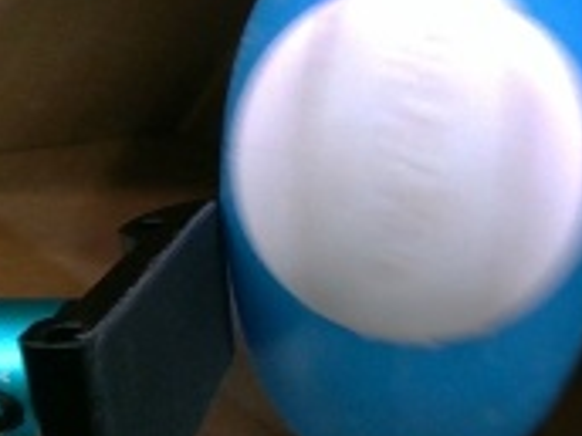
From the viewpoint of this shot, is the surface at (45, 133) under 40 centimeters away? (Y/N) Y
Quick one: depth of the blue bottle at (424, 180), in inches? Approx. 3.6 inches
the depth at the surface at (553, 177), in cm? Approx. 8.6 centimeters
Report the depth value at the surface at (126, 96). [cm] Approx. 20.2 centimeters
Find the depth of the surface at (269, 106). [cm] Approx. 9.6 centimeters
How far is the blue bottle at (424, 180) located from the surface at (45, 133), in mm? Approx. 110 millimeters
